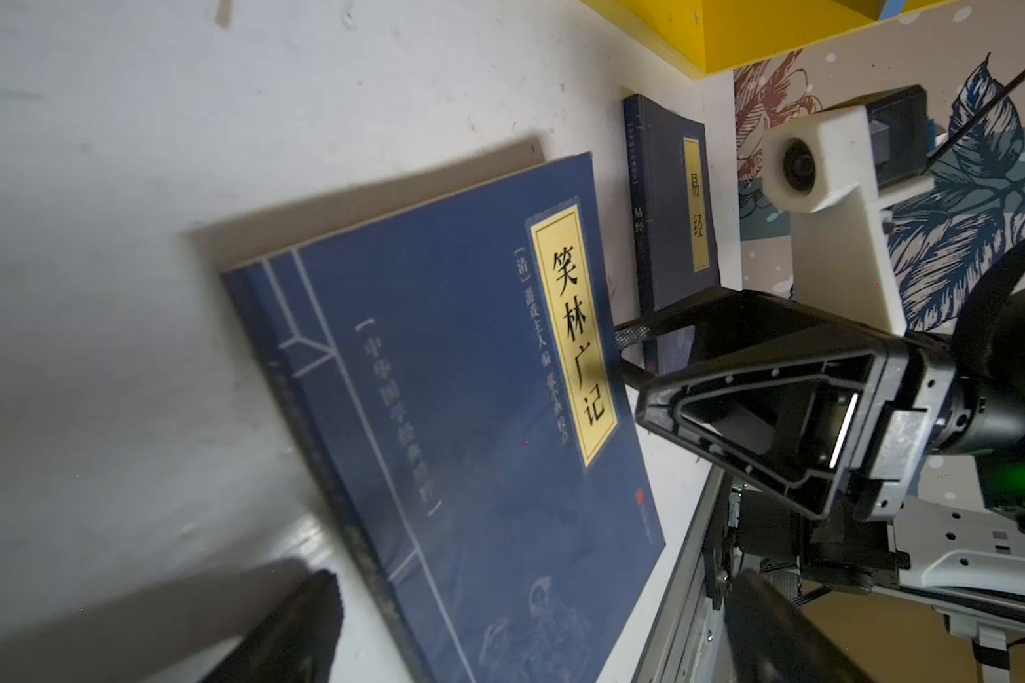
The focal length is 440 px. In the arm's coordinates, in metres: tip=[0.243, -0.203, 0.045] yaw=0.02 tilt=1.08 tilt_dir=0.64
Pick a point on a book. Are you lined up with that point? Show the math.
Book: at (430, 324)
Where the gripper would land if lowered vertically: (435, 564)
Gap right in the picture ≈ -0.005 m
Gap up in the picture ≈ 0.055 m
Picture right, in the arm's axes = (cos(yaw), sin(yaw)) = (cos(0.02), sin(0.02)) = (1.000, 0.020)
Picture up, in the arm's axes = (-sin(yaw), cos(yaw)) = (-0.020, 1.000)
Move = gap right × picture right + gap up × picture up = -0.005 × (1.000, 0.020) + 0.055 × (-0.020, 1.000) = (-0.006, 0.055) m
Target = tip + move = (0.243, -0.203) + (-0.006, 0.055) = (0.237, -0.148) m
Distance to move = √((-0.006)² + 0.055²) = 0.055 m
Lined up (within 0.02 m)? 0.055 ≥ 0.02, so no
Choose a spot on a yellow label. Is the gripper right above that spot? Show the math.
Yellow label: at (557, 234)
Where the gripper would land if lowered vertically: (435, 564)
Gap right in the picture ≈ 0.049 m
Gap up in the picture ≈ 0.089 m
Picture right, in the arm's axes = (cos(yaw), sin(yaw)) = (cos(0.02), sin(0.02)) = (1.000, 0.020)
Picture up, in the arm's axes = (-sin(yaw), cos(yaw)) = (-0.020, 1.000)
Move = gap right × picture right + gap up × picture up = 0.049 × (1.000, 0.020) + 0.089 × (-0.020, 1.000) = (0.047, 0.090) m
Target = tip + move = (0.243, -0.203) + (0.047, 0.090) = (0.290, -0.113) m
Distance to move = √(0.047² + 0.090²) = 0.102 m
Lined up (within 0.02 m)? 0.102 ≥ 0.02, so no
